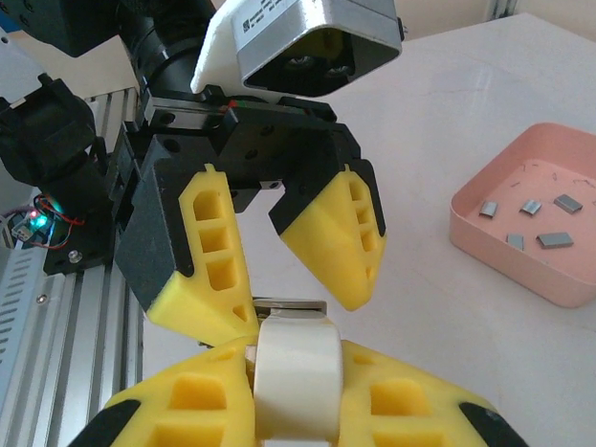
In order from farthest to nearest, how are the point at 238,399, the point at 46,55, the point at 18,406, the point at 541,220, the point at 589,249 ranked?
1. the point at 46,55
2. the point at 541,220
3. the point at 589,249
4. the point at 18,406
5. the point at 238,399

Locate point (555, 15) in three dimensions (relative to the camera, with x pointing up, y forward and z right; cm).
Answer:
(36.7, 66.6, 45.4)

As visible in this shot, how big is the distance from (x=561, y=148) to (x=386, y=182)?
0.598 feet

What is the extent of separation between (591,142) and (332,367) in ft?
1.415

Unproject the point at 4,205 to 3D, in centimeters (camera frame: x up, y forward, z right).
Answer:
(2.4, 47.7, -38.1)

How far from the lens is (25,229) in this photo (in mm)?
399

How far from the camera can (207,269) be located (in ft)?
0.389

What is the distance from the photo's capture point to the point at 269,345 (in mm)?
69

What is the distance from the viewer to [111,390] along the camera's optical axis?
0.291 meters

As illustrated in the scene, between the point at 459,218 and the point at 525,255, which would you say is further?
the point at 459,218

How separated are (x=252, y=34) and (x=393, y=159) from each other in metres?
0.362

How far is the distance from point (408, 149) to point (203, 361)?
429 mm

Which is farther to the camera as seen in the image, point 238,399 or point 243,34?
point 243,34

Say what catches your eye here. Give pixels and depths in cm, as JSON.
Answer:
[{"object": "staples", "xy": [555, 239], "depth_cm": 33.5}, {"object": "pink tray", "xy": [486, 234], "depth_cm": 30.6}, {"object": "stapler", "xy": [297, 374], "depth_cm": 6.6}]

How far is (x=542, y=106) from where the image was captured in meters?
0.490

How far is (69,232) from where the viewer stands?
1.334 ft

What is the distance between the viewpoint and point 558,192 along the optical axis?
0.381 m

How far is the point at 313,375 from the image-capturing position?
66mm
